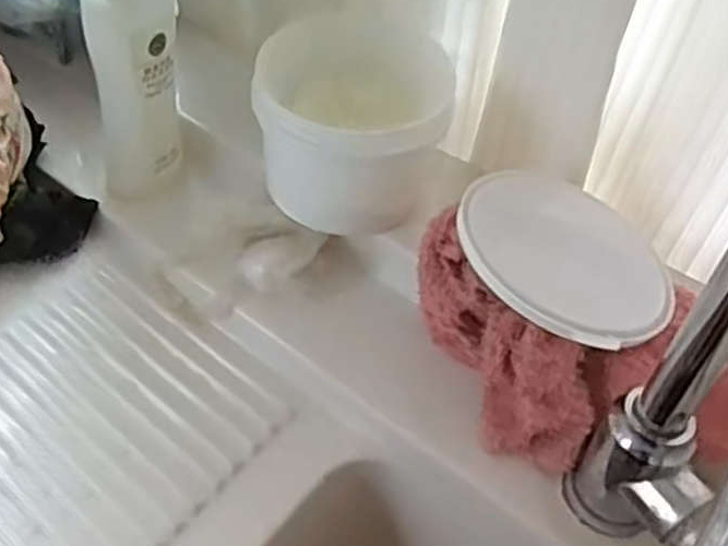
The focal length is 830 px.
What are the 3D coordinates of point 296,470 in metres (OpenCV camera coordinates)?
(-0.043, 0.116, 0.510)

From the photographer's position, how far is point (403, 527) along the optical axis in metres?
0.544

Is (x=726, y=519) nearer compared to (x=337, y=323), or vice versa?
(x=726, y=519)

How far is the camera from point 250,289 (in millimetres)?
543

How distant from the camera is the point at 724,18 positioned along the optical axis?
1.648 ft

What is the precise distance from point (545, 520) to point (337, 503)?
119 mm

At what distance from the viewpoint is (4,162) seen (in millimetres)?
541

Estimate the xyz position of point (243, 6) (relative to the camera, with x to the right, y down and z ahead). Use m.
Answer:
(-0.095, -0.212, 0.640)

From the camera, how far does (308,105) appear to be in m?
0.582

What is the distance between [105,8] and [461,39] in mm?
226

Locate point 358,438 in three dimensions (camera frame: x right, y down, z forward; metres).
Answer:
(-0.006, 0.100, 0.531)

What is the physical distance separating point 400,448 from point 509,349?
3.68 inches

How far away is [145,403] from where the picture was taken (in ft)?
1.755

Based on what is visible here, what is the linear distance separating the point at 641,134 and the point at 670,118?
0.028 m

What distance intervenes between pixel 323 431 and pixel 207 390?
82mm

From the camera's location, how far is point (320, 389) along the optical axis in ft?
1.761

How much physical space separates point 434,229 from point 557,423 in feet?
0.411

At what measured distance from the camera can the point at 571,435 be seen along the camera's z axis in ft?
1.623

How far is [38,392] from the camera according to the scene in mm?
518
